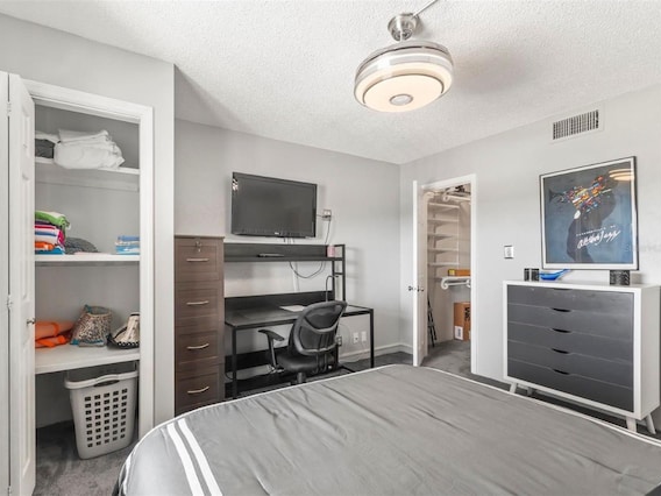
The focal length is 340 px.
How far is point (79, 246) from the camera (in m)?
2.115
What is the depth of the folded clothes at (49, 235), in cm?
186.5
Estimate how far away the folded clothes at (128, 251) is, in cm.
210.7
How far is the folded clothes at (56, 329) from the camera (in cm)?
210.4
